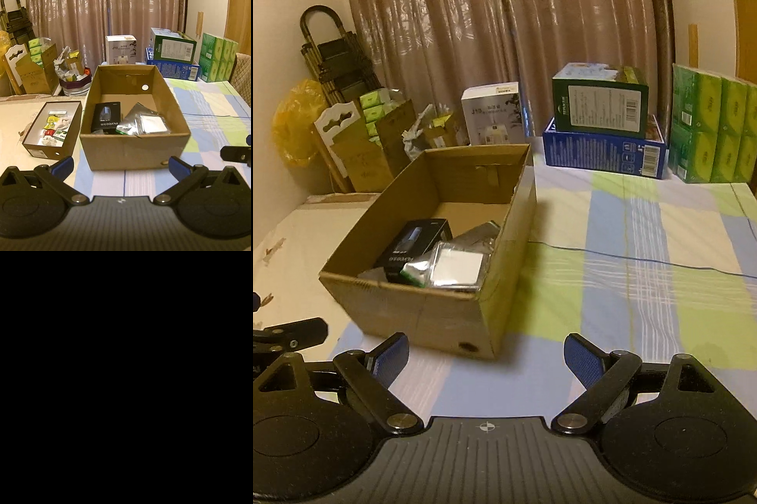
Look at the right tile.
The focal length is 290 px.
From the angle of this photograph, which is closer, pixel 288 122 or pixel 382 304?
pixel 382 304

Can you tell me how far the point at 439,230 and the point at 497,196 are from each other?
0.524ft

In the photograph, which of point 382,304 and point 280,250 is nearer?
point 382,304

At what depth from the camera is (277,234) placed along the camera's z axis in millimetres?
1223

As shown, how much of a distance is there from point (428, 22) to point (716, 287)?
1.84m

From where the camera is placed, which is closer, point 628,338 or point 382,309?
point 382,309

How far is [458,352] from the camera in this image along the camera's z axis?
33.5 centimetres

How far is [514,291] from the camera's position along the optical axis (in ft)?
1.32

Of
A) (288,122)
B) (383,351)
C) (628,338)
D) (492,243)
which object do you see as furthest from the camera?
(288,122)

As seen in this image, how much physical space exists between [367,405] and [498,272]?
25.0cm

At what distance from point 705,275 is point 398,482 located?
487 mm

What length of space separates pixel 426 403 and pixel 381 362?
10.08 inches

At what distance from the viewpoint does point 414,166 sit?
1.637 ft

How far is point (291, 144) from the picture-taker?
115.1 cm

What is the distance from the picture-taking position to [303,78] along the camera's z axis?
1.19m

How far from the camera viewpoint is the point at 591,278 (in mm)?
414

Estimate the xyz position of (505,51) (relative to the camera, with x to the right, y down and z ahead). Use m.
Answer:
(0.019, -1.096, 1.303)

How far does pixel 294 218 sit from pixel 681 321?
174.6 centimetres

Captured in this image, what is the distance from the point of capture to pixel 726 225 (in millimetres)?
451

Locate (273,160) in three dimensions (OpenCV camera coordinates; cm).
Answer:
(-127.2, -53.9, 117.0)

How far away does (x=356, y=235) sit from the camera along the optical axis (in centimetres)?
36.6

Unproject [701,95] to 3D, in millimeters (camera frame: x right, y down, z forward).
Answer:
(407, -324, 425)

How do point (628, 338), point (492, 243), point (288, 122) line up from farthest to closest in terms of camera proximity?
point (288, 122)
point (492, 243)
point (628, 338)
